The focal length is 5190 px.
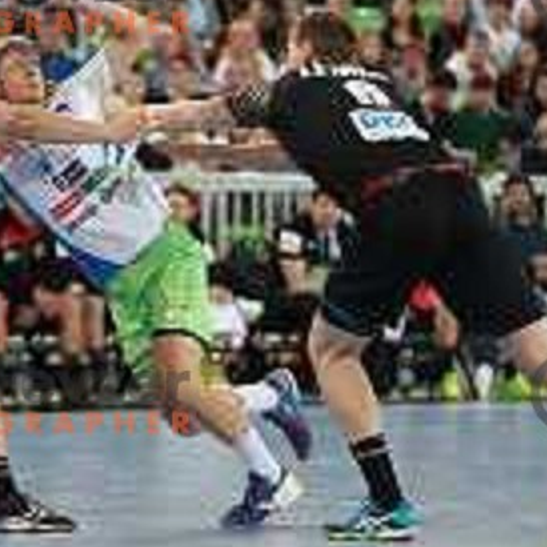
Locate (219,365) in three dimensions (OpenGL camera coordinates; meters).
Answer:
(-0.33, -0.55, -31.26)

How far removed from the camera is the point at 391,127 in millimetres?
18289

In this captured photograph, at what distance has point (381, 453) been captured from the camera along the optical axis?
18.4 metres

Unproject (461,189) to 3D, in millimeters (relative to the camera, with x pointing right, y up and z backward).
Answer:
(658, 294, -18157)

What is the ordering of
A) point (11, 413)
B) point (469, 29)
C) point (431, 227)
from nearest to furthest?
1. point (431, 227)
2. point (11, 413)
3. point (469, 29)

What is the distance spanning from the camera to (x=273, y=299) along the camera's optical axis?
31.9 metres

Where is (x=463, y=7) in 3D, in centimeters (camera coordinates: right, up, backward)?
(139, 195, -3795)

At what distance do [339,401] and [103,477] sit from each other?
495 centimetres

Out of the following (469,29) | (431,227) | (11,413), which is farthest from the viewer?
(469,29)

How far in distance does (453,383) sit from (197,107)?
1494 centimetres

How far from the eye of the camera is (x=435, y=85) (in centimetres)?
3520

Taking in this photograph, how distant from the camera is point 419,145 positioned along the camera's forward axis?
18.3 meters

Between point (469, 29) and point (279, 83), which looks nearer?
point (279, 83)

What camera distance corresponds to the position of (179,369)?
1990 cm

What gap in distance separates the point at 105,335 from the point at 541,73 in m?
5.73

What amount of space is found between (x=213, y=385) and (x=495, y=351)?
13597mm

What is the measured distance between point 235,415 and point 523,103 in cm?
1735

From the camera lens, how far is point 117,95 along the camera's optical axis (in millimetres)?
22606

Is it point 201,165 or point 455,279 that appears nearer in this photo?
point 455,279

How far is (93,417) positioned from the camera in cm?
2997

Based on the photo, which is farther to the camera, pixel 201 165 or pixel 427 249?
pixel 201 165

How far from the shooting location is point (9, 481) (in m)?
18.7

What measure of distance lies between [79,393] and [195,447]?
5.34 metres
